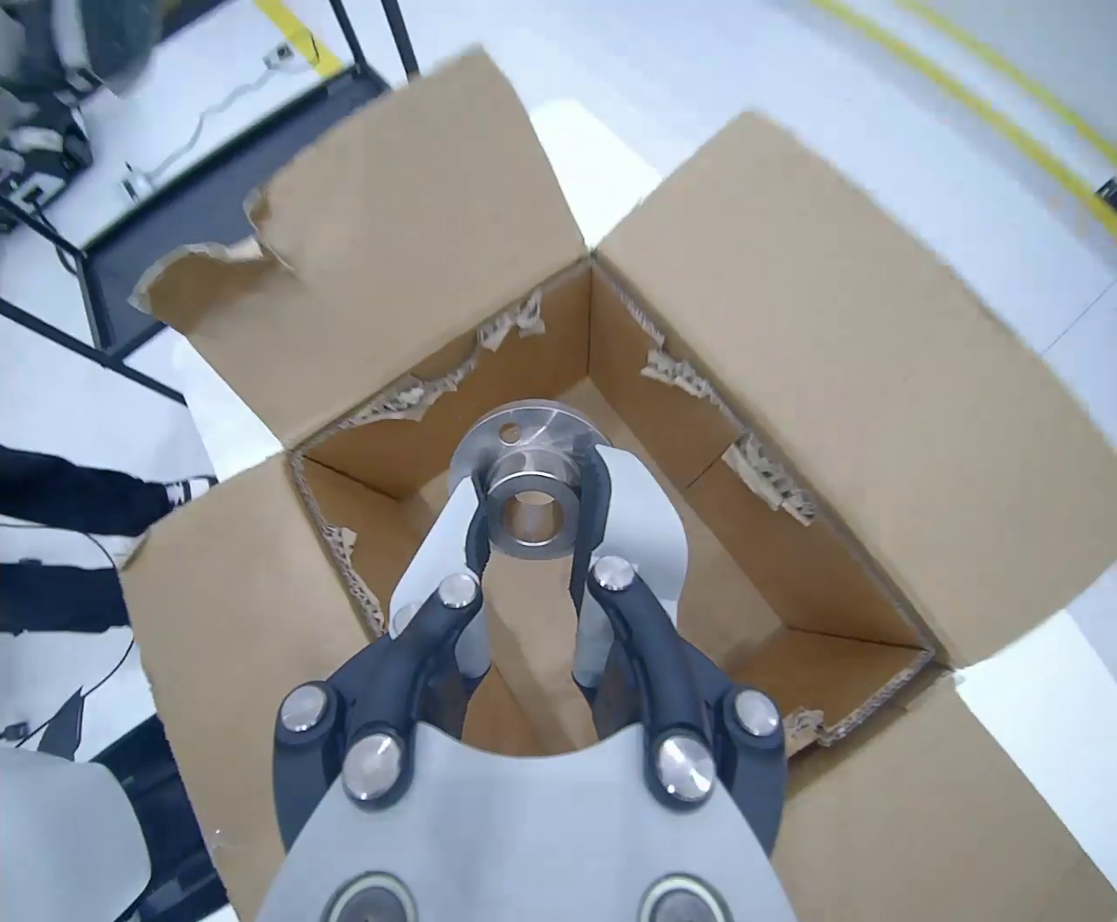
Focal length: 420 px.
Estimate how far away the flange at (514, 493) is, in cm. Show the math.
True span ≈ 4.7 cm
Endpoints: (496, 548), (547, 401)
Span in the image = √((547 - 496)² + (548 - 401)²) = 156 px
Distance = focal length · true span / span in the image = 420 · 4.7 / 156 = 12.7 cm
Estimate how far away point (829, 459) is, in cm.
22.4
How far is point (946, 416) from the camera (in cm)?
21.0
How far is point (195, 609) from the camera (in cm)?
22.4
